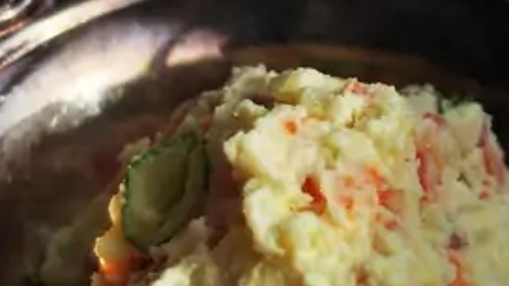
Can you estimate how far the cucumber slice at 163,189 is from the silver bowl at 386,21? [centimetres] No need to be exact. 8
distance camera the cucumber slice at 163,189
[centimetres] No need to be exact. 54
